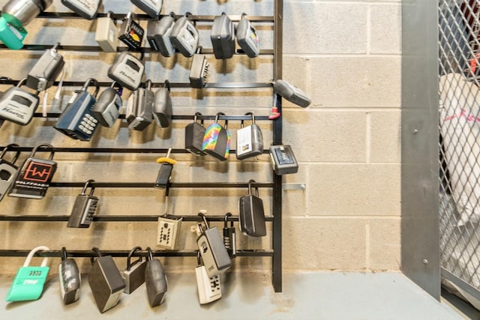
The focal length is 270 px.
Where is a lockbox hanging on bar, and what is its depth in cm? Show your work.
Pixel: (212, 249)
Edges: (201, 212), (220, 273)
Span in pixels = √((220 − 201)² + (273 − 212)²) = 64 px
Physical span ≈ 16.9 cm
Distance = focal length × physical span ÷ span in pixels = 270 × 16.9 ÷ 64 = 71.3 cm
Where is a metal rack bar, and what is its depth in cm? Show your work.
Pixel: (173, 117)
Edges: (34, 115), (268, 119)
Span in pixels = √((268 − 34)² + (119 − 115)²) = 234 px
Physical span ≈ 72.7 cm
Distance = focal length × physical span ÷ span in pixels = 270 × 72.7 ÷ 234 = 83.9 cm
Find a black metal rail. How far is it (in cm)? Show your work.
Pixel: (148, 18)
Edges: (0, 11), (272, 18)
Span in pixels = √((272 − 0)² + (18 − 11)²) = 272 px
Physical span ≈ 84.7 cm
Distance = focal length × physical span ÷ span in pixels = 270 × 84.7 ÷ 272 = 84.1 cm
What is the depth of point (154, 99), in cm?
76.8
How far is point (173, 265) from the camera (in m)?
0.885
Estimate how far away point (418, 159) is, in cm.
84.2
